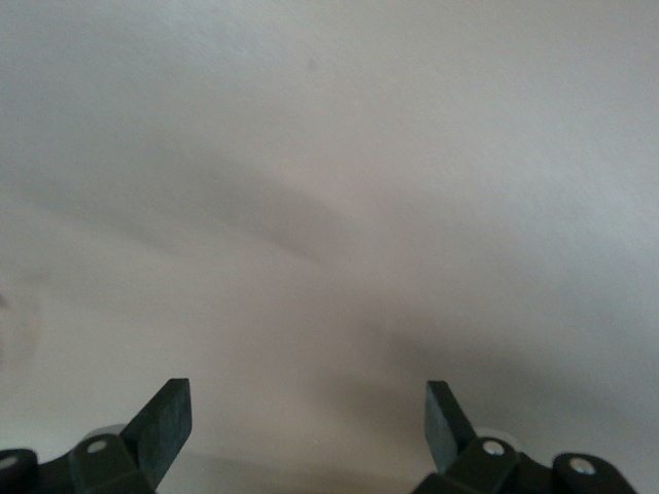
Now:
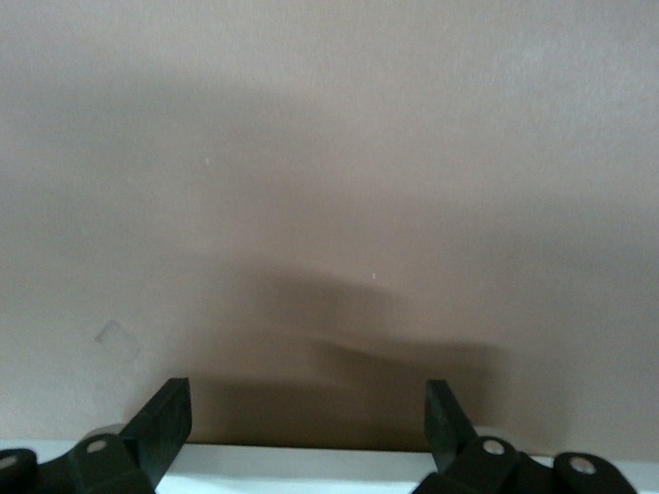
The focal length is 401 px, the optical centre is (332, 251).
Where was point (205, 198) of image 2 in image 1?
[309, 459]
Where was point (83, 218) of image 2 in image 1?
[233, 453]
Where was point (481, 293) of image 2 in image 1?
out of view
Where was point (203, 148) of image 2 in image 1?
[315, 439]
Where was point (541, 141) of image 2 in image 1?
hidden
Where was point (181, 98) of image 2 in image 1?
[310, 416]
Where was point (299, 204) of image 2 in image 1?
[361, 472]
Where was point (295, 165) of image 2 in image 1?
[364, 456]
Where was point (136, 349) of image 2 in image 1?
out of view
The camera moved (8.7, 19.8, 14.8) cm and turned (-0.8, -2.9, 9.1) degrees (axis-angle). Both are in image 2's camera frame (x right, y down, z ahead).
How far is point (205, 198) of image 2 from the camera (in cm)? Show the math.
In image 1: (309, 459)
Lens distortion: small
With the camera's turn undone = (309, 459) rotated by (0.8, 2.9, -9.1) degrees = (362, 451)
Parallax in y = 451 − 198 = 253 px
Pixels from centre = 451 − 251 = 200 px
Depth = (focal length × move down − pixels from centre × move ahead) / parallax = (401 × 19.8 − 200 × 14.8) / 253 = (7939.8 − 2960) / 253 = 4979.8 / 253 = 19.7 cm
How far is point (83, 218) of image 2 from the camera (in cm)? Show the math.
In image 1: (233, 453)
Lens distortion: small
With the camera's turn undone = (233, 453) rotated by (0.8, 2.9, -9.1) degrees = (287, 456)
Parallax in y = 456 − 218 = 238 px
Pixels from centre = 456 − 251 = 205 px
Depth = (focal length × move down − pixels from centre × move ahead) / parallax = (401 × 19.8 − 205 × 14.8) / 238 = (7939.8 − 3034) / 238 = 4905.8 / 238 = 20.6 cm
